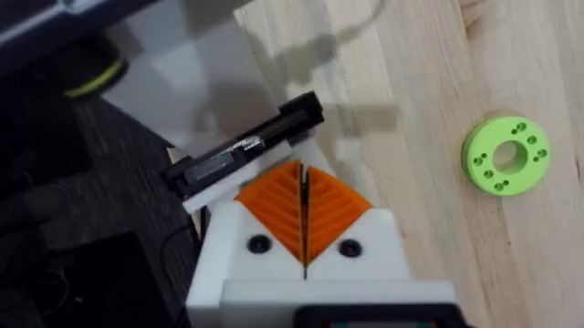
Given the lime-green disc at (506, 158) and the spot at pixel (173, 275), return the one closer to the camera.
That would be the lime-green disc at (506, 158).
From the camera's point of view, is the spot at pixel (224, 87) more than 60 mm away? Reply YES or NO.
YES
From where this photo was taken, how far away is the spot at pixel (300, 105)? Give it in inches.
Roughly 7.6 in.
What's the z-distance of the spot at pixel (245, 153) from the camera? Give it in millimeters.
Roughly 190 mm.
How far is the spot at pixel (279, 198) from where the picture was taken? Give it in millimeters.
Approximately 167 mm.
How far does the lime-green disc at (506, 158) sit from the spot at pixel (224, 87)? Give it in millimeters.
Close to 363 mm.
